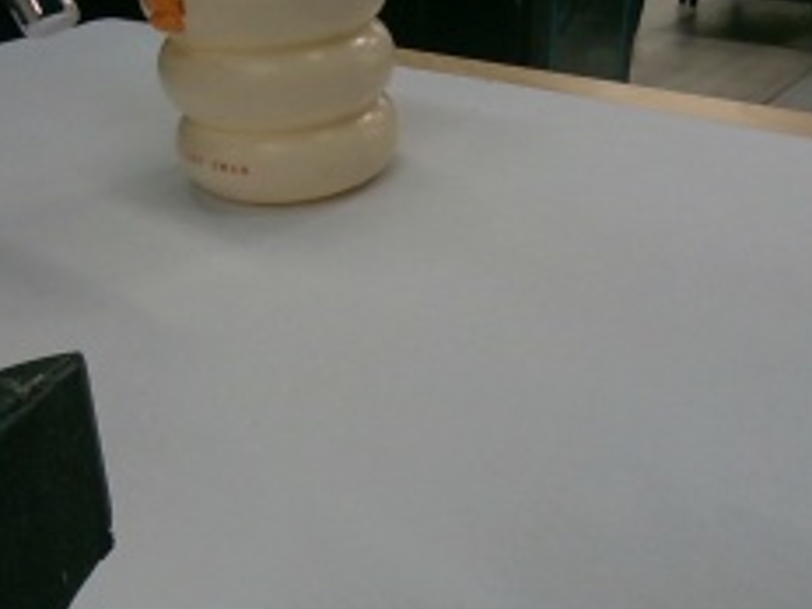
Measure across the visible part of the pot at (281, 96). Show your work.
Physical size ≈ 9.2 cm
Edges: (166, 89), (386, 89)
Size in the image = 386 − 166 = 220 px
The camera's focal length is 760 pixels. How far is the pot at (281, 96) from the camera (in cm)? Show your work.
Distance = focal length × physical size / size in the image = 760 × 9.2 / 220 = 31.8 cm
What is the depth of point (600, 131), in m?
0.392
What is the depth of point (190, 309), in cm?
27.0
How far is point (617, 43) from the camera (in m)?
1.944
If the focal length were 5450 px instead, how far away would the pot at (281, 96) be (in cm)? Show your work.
Distance = focal length × physical size / size in the image = 5450 × 9.2 / 220 = 227.9 cm
